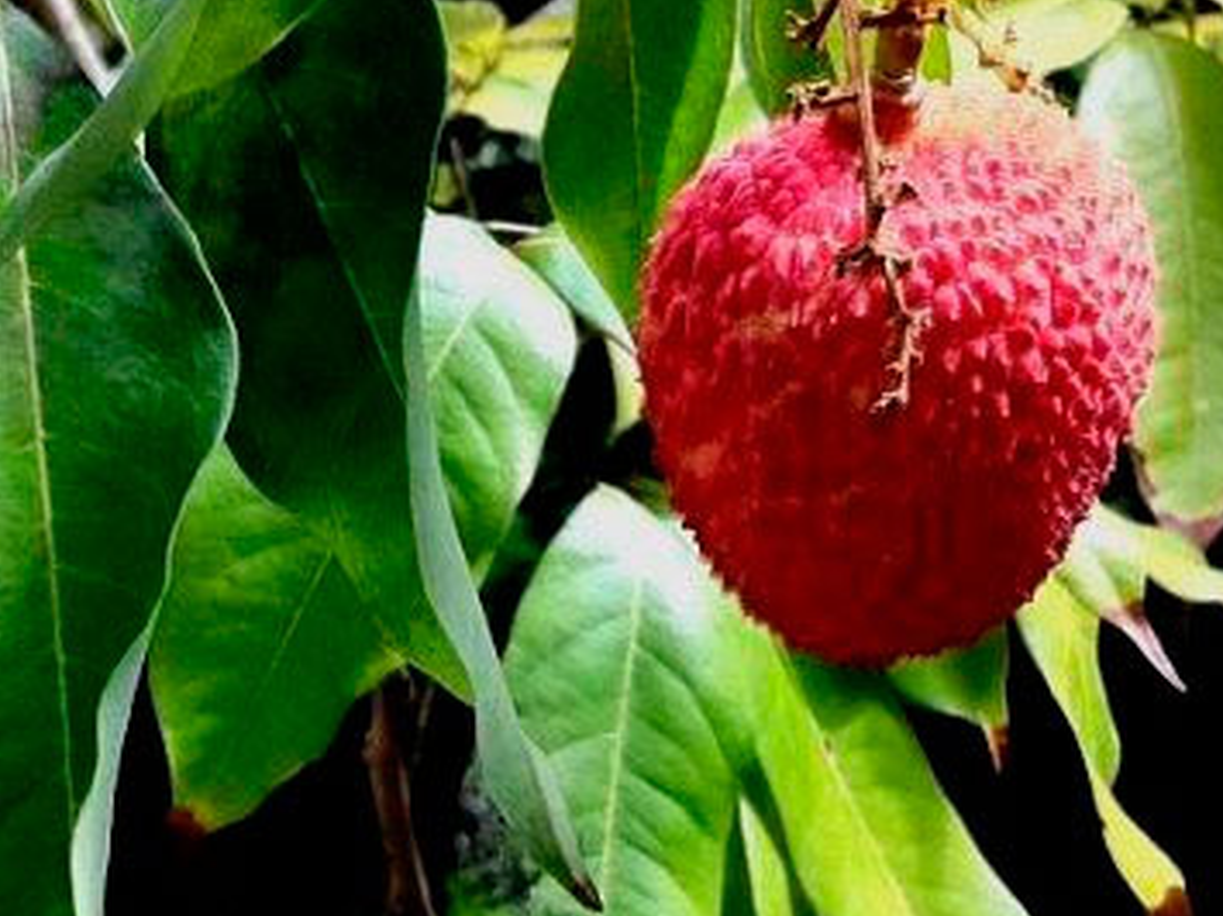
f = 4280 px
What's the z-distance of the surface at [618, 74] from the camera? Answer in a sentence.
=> The estimated depth of the surface at [618, 74] from the camera is 27.9cm.
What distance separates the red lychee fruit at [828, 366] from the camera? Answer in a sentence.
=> From the lens, the red lychee fruit at [828, 366] is about 26.5cm away.
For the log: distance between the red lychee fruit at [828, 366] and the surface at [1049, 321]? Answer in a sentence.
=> Going straight from the red lychee fruit at [828, 366] to the surface at [1049, 321] covers 1.6cm.
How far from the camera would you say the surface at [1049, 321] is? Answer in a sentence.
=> The distance between the lens and the surface at [1049, 321] is 27.0cm.
